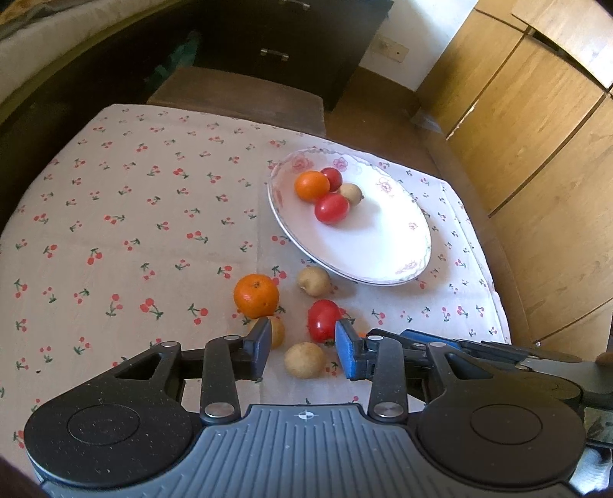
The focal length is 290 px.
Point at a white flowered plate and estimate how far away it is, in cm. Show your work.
Pixel: (377, 245)
Opposite edges: (276, 166), (425, 268)
Apparent span = sqrt((425 - 276)^2 + (268 - 166)^2) = 181 px
True span ≈ 18.3 cm
Depth = focal length * true span / apparent span = 290 * 18.3 / 181 = 29.3 cm
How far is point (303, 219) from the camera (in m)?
0.287
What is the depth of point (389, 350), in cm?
9.4
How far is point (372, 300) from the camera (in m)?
0.270
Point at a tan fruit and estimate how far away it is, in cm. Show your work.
Pixel: (314, 282)
Opposite edges: (302, 269), (327, 294)
Apparent span = sqrt((327 - 302)^2 + (294 - 269)^2) = 35 px
True span ≈ 3.0 cm
Depth = focal length * true span / apparent span = 290 * 3.0 / 35 = 24.9 cm
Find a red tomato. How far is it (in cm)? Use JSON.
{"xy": [324, 320], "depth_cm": 21.6}
